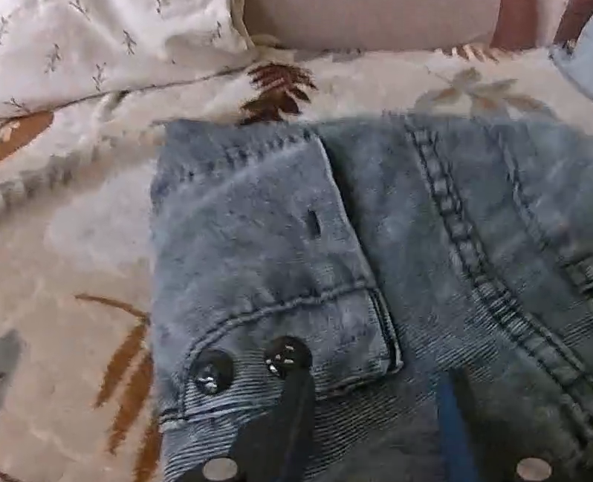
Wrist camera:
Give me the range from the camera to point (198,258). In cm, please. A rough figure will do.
17 centimetres
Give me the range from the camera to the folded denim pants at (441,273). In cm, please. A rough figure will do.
15 centimetres
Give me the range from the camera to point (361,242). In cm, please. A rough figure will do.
16 centimetres
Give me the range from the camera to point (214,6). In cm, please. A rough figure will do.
35 centimetres
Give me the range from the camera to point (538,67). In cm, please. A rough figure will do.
51 centimetres
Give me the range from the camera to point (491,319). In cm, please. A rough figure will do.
14 centimetres
